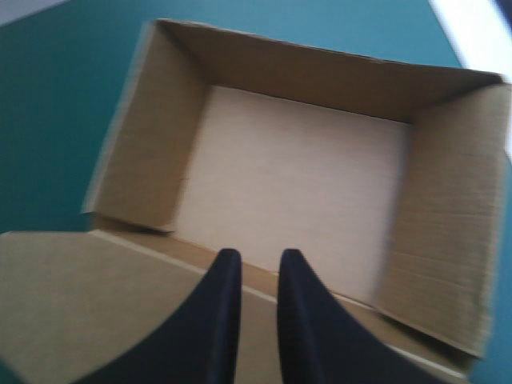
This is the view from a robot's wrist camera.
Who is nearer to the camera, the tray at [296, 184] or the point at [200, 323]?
The point at [200, 323]
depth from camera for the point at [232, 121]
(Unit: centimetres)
42.9 cm
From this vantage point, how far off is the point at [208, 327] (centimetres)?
7.7 cm
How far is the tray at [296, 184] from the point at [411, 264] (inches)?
5.1 in
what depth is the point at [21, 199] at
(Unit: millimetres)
470 mm
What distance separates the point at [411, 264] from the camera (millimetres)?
314 mm
